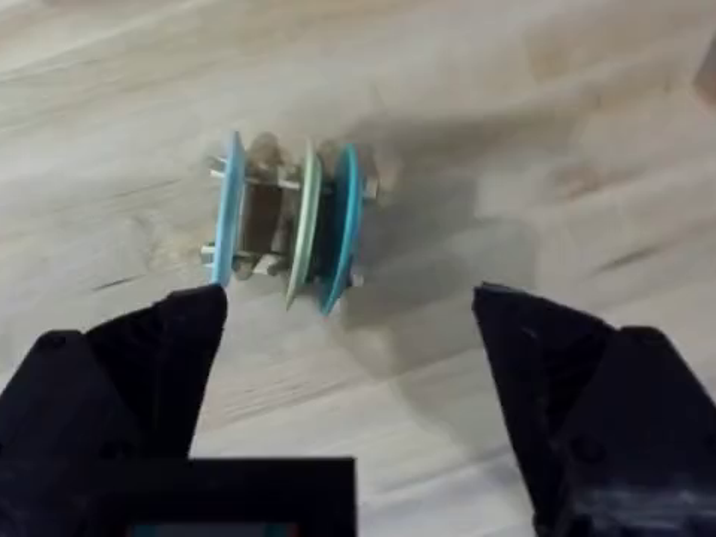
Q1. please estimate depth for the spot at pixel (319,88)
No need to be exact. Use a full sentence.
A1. The range from the camera to the spot at pixel (319,88) is 17 in.

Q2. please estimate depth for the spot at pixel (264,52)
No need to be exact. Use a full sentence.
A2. The range from the camera to the spot at pixel (264,52) is 17 in.

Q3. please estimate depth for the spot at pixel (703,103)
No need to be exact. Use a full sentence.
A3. The range from the camera to the spot at pixel (703,103) is 17 in.

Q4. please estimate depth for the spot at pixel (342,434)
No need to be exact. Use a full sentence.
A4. The range from the camera to the spot at pixel (342,434) is 17 in.

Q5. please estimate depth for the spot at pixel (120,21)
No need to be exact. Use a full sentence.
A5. The range from the camera to the spot at pixel (120,21) is 16 in.

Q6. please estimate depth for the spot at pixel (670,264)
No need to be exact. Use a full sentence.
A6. The range from the camera to the spot at pixel (670,264) is 17 in.

